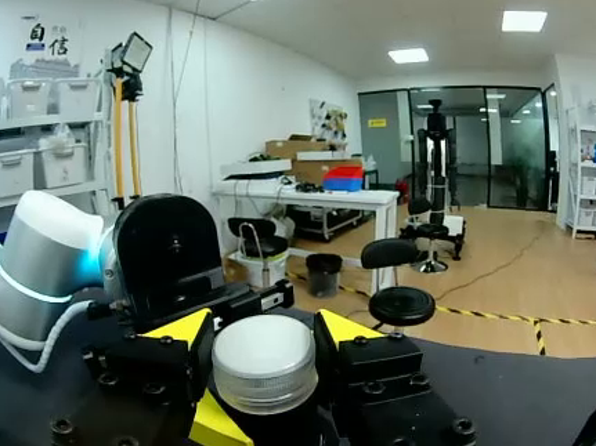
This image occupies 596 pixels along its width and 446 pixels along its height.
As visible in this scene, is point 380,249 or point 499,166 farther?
point 499,166

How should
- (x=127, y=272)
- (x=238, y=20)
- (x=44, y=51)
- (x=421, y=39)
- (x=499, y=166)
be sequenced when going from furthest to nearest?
(x=499, y=166) > (x=421, y=39) > (x=238, y=20) > (x=44, y=51) > (x=127, y=272)

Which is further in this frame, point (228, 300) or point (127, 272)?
point (228, 300)

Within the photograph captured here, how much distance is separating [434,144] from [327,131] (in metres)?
2.136

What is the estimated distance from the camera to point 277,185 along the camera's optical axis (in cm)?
217.8

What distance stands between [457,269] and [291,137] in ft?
8.272

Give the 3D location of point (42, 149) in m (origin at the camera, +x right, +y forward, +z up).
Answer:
(-1.311, 1.039, 0.372)

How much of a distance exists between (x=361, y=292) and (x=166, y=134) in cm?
203.6

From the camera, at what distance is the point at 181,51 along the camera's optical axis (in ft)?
7.240

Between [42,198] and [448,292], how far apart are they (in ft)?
7.588

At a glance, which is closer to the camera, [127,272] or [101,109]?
[127,272]

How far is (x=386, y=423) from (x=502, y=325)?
1.935 metres

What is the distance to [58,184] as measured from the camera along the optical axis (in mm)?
1171

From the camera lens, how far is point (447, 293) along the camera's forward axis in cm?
194.7

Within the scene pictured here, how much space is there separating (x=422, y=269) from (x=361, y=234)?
1.150 meters

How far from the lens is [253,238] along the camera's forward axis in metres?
1.696

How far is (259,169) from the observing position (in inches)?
88.45

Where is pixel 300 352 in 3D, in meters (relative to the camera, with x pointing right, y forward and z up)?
(0.002, 0.101, -0.048)

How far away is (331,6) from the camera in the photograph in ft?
7.891

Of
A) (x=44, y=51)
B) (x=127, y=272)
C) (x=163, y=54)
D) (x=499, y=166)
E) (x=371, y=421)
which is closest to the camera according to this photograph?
(x=371, y=421)

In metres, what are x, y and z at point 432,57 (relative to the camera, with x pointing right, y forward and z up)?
(2.190, 3.707, 2.552)

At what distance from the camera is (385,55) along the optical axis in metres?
3.862

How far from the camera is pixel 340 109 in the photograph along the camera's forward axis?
4.765 metres
